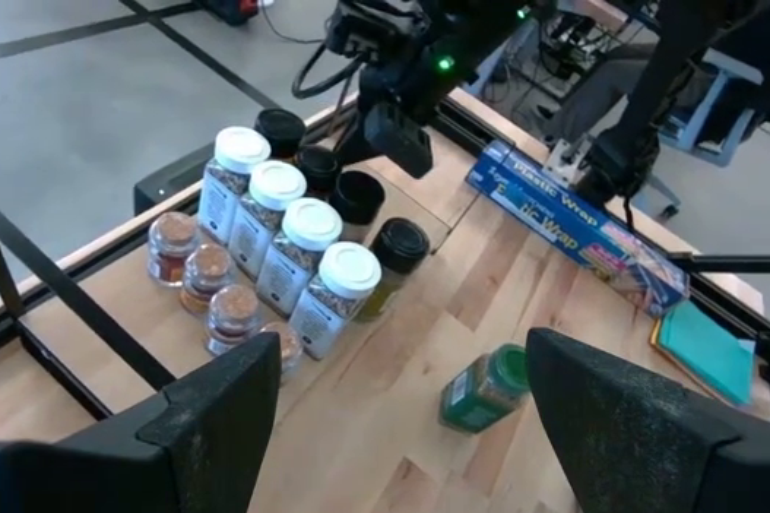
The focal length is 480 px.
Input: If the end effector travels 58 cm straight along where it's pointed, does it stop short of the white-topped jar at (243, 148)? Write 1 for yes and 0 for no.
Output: 0
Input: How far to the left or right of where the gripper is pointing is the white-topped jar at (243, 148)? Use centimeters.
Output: 10.3 cm to the left.
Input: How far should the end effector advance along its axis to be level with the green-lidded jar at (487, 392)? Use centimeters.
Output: The green-lidded jar at (487, 392): 25.3 cm.
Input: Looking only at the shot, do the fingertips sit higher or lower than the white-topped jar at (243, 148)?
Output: The fingertips are lower in the shot.
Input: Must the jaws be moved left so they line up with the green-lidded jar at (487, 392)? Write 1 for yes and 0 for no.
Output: 0
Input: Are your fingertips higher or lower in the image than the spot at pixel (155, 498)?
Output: The fingertips are higher in the image.
